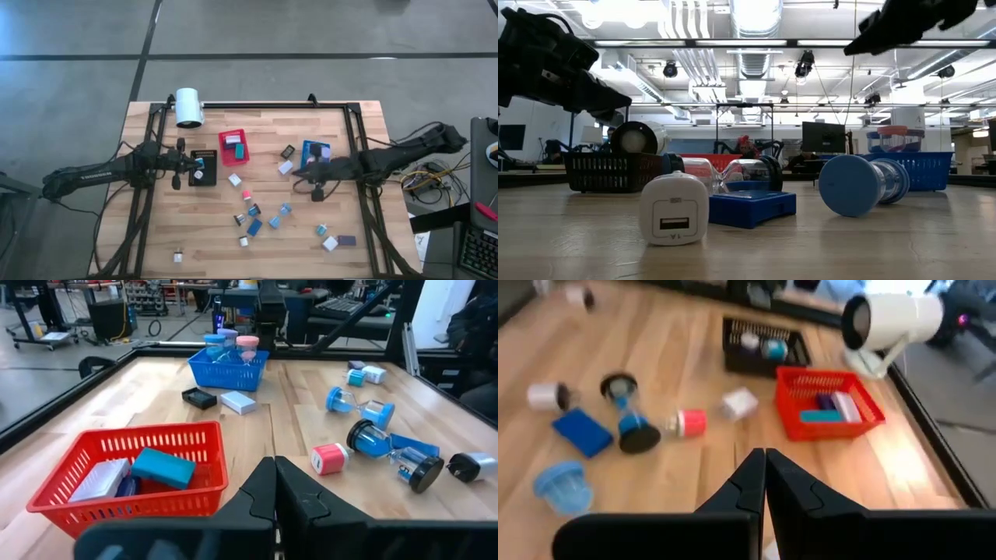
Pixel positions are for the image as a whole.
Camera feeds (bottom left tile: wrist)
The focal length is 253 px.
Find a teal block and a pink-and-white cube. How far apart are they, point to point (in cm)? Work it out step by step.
Teal block: pixel (163, 467), depth ≈ 27.1 cm
Pink-and-white cube: pixel (329, 458), depth ≈ 29.4 cm
Difference in the image plane ≈ 18.7 cm
Depth difference = 29.4 - 27.1 = 2.3 cm
Distance = √(difference in the image plane² + depth difference²) = √(18.7² + 2.3²) = 18.8 cm
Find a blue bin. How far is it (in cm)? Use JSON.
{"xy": [228, 368], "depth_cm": 49.9}
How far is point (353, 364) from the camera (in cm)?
64.0
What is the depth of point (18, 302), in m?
3.31
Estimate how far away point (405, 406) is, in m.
0.47
